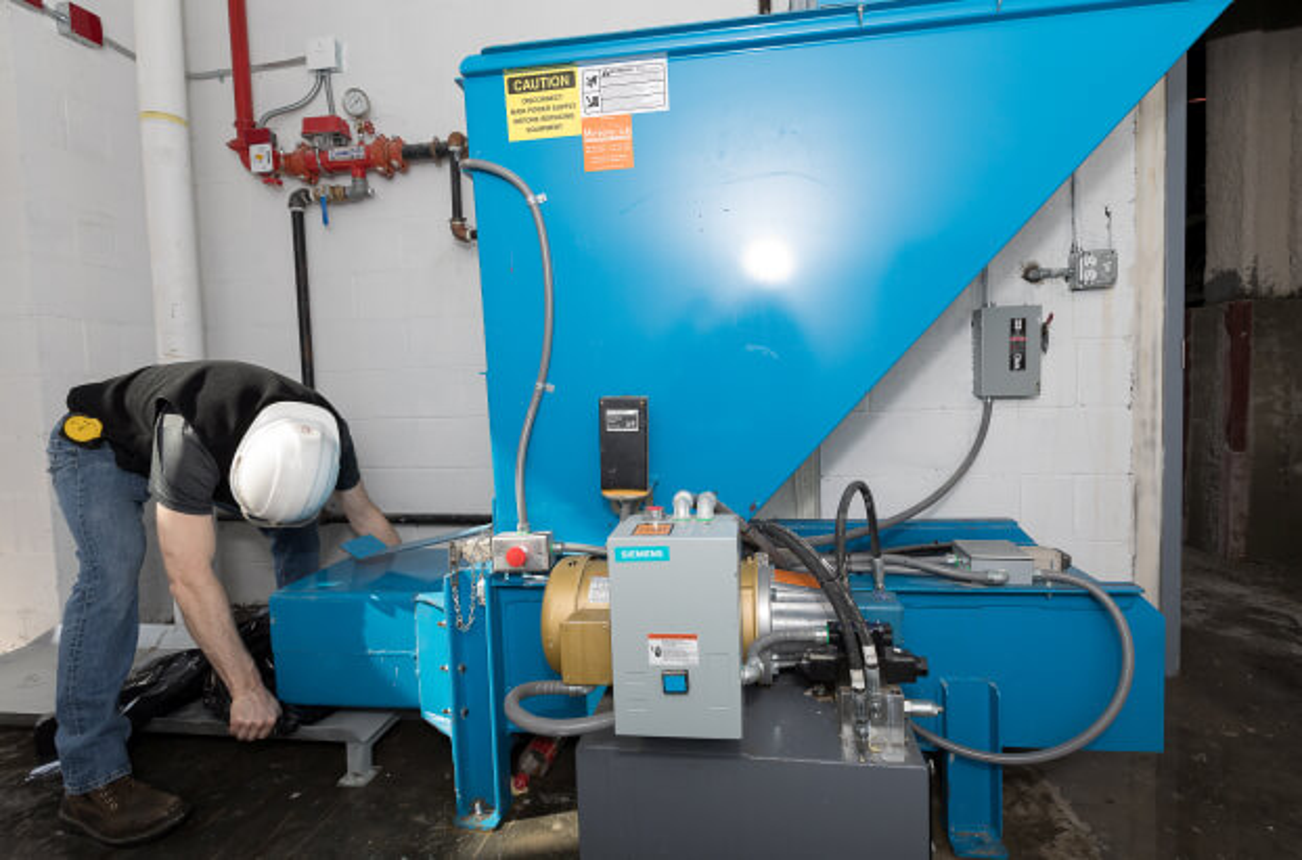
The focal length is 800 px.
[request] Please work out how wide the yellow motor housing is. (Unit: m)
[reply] 0.2 meters
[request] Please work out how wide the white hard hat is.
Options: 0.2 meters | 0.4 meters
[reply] 0.2 meters
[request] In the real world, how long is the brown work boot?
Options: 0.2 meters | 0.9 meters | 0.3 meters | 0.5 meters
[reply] 0.3 meters
